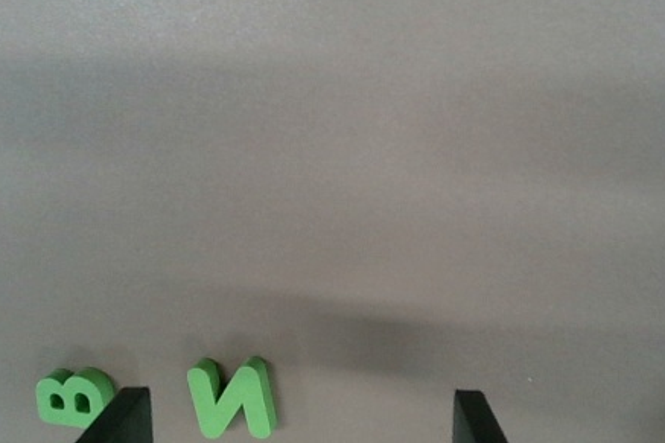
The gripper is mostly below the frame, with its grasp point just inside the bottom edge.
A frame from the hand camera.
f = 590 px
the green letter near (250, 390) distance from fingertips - 6.3 centimetres
